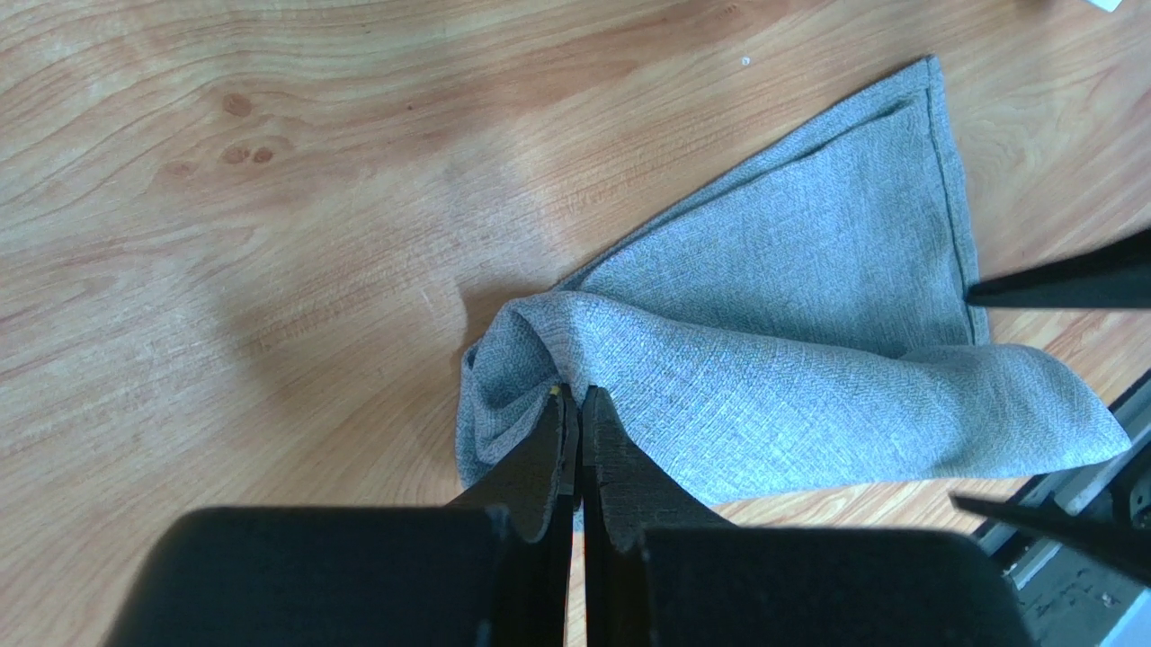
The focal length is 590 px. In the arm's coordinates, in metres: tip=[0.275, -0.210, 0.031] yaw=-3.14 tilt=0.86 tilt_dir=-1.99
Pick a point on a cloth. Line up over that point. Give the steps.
Cloth: pixel (780, 385)
Going straight down, the gripper lands at: (544, 384)
Error right in the image ≈ 0.061 m
Error up in the image ≈ 0.001 m
Image right, in the arm's axes = (cos(yaw), sin(yaw)) = (cos(-3.14), sin(-3.14)) = (-1.000, -0.002)
Image up, in the arm's axes = (-sin(yaw), cos(yaw)) = (0.002, -1.000)
Move = error right · image right + error up · image up = 0.061 · (-1.000, -0.002) + 0.001 · (0.002, -1.000) = (-0.061, -0.001) m
Goal = tip + move = (0.275, -0.210) + (-0.061, -0.001) = (0.214, -0.211) m
Distance to move = √((-0.061)² + (-0.001)²) = 0.061 m
Lined up before the move (within 0.02 m)? 0.061 ≥ 0.02, so no
